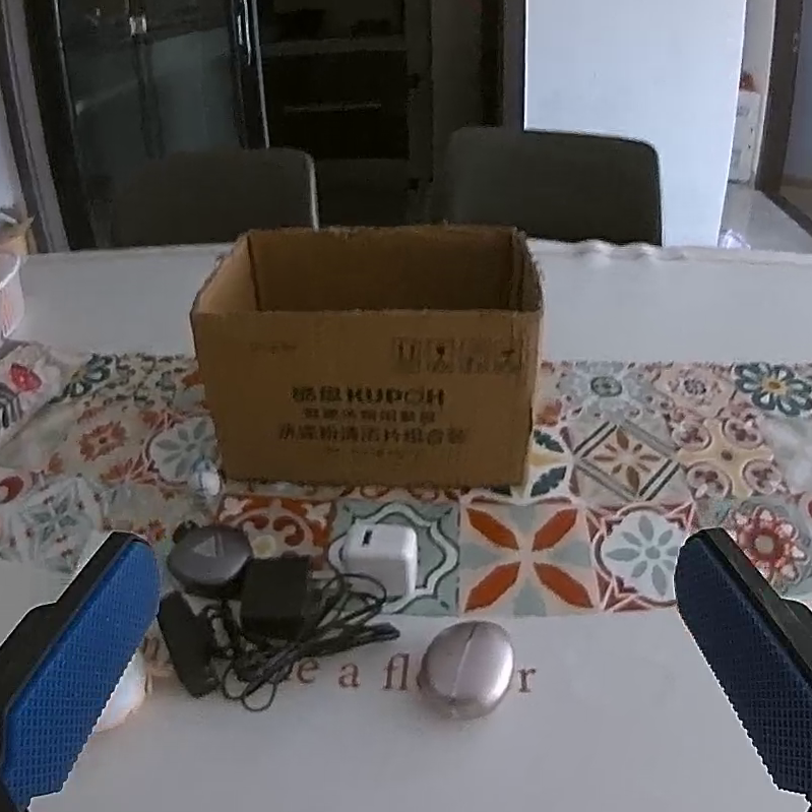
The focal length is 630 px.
Q: Would you mind estimating how wide the cardboard box located at 371,359 is? Use a full sentence.
A: Side to side, the width of the cardboard box located at 371,359 is about 9.0 in.
Q: Find the real distance, not the image one, between the silvery oval case located at 467,669 and the cardboard box located at 371,359. Use a full sentence.
A: The distance separating the silvery oval case located at 467,669 and the cardboard box located at 371,359 is roughly 7.9 in.
Q: depth of the white plug cube located at 373,554
Use a full sentence.
A: The camera depth at the white plug cube located at 373,554 is 14.4 in.
